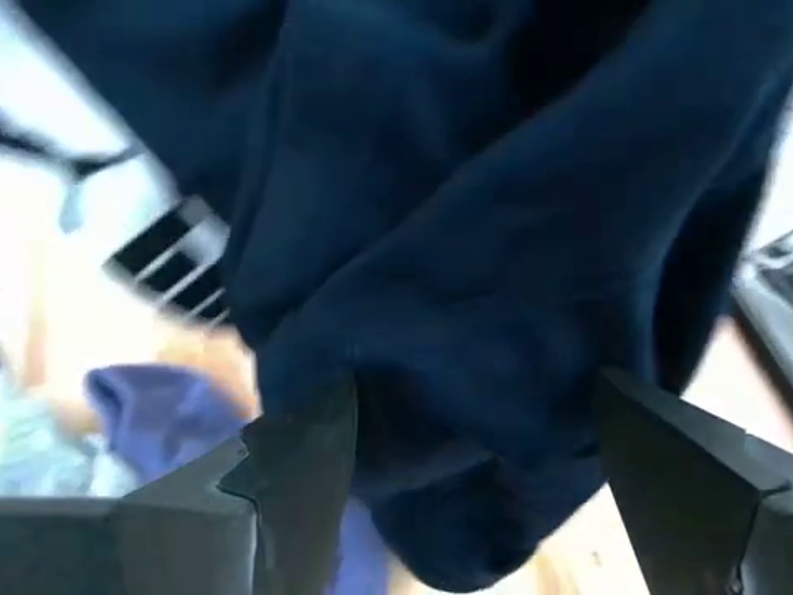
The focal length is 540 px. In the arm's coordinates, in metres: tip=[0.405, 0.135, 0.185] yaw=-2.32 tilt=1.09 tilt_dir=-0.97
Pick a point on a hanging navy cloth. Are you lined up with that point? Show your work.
Hanging navy cloth: at (483, 331)
Where the gripper would land, going straight down: (475, 390)
Offset right in the picture ≈ -0.006 m
Offset up in the picture ≈ 0.002 m
Picture right, in the arm's axes = (cos(yaw), sin(yaw)) = (cos(-2.32), sin(-2.32)) = (-0.681, -0.732)
Picture up, in the arm's axes = (-sin(yaw), cos(yaw)) = (0.732, -0.681)
Move = offset right * picture right + offset up * picture up = -0.006 * (-0.681, -0.732) + 0.002 * (0.732, -0.681) = (0.006, 0.003) m
Target = tip + move = (0.405, 0.135) + (0.006, 0.003) = (0.411, 0.138) m
Distance to move = sqrt(0.006^2 + 0.003^2) = 0.007 m
Lined up (within 0.02 m)? 0.007 < 0.02, so yes
